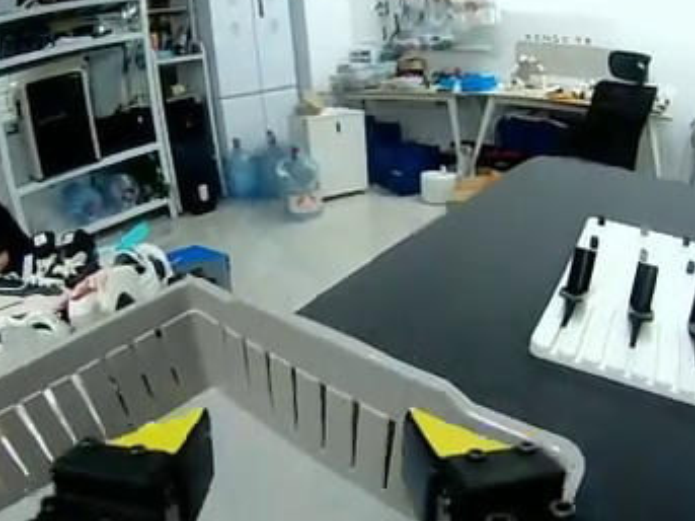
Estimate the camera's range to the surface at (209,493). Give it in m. 0.200 meters
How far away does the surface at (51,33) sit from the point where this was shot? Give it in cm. 208.1 centimeters
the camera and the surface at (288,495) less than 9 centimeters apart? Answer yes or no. no
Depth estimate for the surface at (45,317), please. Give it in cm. 65.6 centimeters
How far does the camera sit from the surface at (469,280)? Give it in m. 0.396 meters
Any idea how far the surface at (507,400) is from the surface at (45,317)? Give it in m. 0.782 meters
